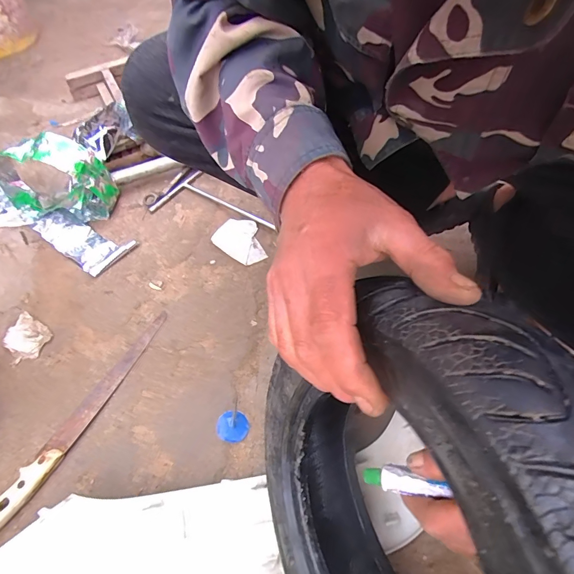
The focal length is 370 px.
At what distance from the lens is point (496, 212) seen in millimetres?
553

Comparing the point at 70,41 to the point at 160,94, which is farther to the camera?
the point at 70,41

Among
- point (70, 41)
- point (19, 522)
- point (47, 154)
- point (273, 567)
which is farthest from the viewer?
point (70, 41)

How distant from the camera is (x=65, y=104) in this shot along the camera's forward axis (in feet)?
3.030

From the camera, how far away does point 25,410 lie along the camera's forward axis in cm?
49.8

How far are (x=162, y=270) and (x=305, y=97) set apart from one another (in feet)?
1.401

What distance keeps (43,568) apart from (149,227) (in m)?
0.500

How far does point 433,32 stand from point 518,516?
0.217 metres

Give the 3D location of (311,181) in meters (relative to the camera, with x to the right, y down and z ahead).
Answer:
(0.016, -0.068, 0.243)

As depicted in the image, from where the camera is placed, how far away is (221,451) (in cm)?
45.8

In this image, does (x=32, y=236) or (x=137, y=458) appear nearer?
(x=137, y=458)

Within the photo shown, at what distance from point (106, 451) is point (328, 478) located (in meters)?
0.274

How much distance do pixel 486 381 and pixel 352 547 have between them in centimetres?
31.7

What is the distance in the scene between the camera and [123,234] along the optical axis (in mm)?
685

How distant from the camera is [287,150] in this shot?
257 mm

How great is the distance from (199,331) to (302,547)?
0.313 m

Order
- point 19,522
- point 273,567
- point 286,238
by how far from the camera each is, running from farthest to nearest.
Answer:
point 19,522
point 273,567
point 286,238

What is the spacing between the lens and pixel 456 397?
166 mm

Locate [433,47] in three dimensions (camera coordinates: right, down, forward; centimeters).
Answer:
(7.3, -11.9, 18.6)

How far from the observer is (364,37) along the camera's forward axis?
0.247 m

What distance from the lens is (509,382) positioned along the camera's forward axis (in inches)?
6.30

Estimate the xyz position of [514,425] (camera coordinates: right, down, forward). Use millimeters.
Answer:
(92, 56, 151)

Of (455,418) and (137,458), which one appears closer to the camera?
(455,418)
